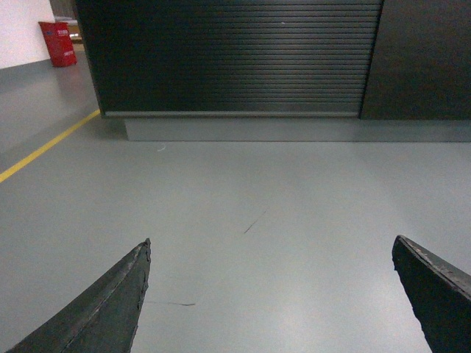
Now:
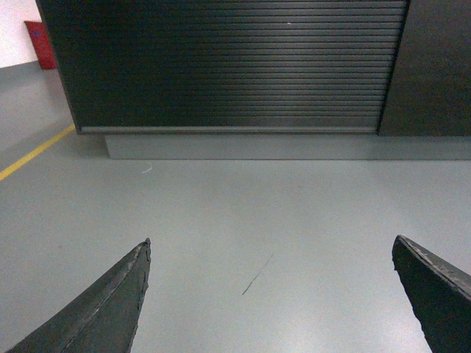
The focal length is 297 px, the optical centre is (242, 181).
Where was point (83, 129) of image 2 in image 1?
[106, 113]
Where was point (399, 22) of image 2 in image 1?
[375, 22]
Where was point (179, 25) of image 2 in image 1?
[191, 24]
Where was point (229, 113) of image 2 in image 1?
[233, 100]
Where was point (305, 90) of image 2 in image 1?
[297, 79]
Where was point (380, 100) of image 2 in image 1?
[361, 88]
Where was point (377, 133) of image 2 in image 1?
[359, 117]
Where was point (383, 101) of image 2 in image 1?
[364, 89]
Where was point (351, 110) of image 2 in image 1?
[336, 97]
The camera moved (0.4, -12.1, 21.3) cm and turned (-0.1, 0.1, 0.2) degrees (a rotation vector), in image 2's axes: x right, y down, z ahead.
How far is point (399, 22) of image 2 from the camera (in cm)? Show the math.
Same point in image 1: (375, 22)
Lens distortion: small
Corrected for the turn = (375, 22) rotated by (0.1, -0.1, -0.2) degrees = (374, 21)
Parallax in x = 374 - 399 = -25 px
Pixels from centre = 374 - 242 = 132 px
Depth = (focal length * move right - pixels from centre * move ahead) / parallax = (297 * 0.4 - 132 * 21.3) / (-25) = (118.8 - 2811.6) / (-25) = -2692.8 / (-25) = 107.7 cm
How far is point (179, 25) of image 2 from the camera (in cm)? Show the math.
Same point in image 1: (191, 24)
Lens distortion: small
Corrected for the turn = (191, 24) rotated by (0.1, -0.1, -0.2) degrees = (190, 23)
Parallax in x = 190 - 179 = 11 px
Pixels from centre = 190 - 242 = -52 px
Depth = (focal length * move right - pixels from centre * move ahead) / parallax = (297 * 0.4 - (-52) * 21.3) / 11 = (118.8 - (-1107.6)) / 11 = 1226.4 / 11 = 111.5 cm
